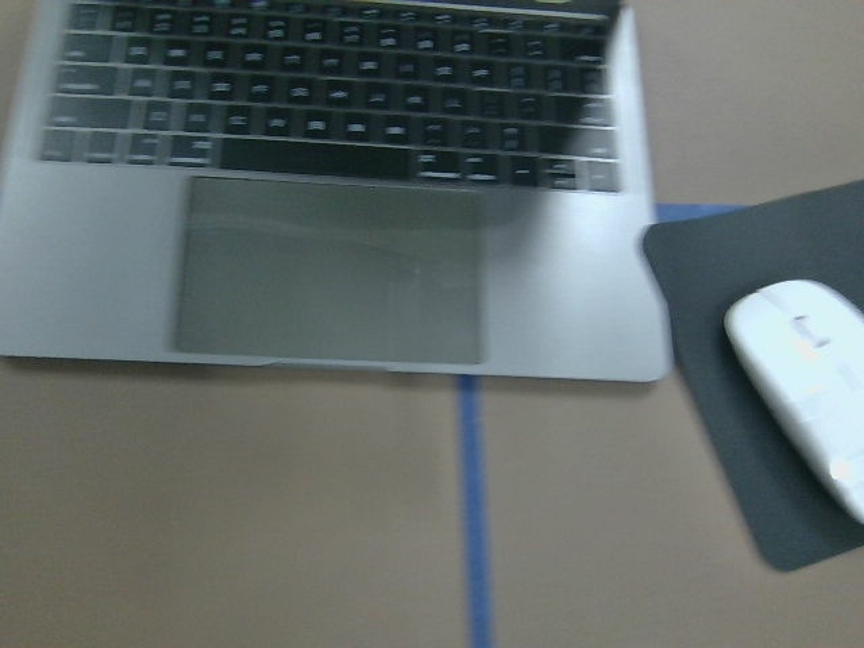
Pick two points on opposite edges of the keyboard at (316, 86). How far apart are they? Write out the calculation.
Actual span ≈ 27.4 cm
Edge pixels: (57, 72), (611, 103)
Span in the image = √((611 - 57)² + (103 - 72)²) = 555 px
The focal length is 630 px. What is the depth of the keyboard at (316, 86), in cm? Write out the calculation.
Depth = focal length · actual span / span in the image = 630 · 27.4 / 555 = 31.1 cm
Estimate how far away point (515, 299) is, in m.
0.286
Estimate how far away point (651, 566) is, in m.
0.265
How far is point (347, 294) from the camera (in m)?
0.281
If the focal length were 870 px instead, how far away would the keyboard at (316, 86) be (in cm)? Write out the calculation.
Depth = focal length · actual span / span in the image = 870 · 27.4 / 555 = 43.0 cm
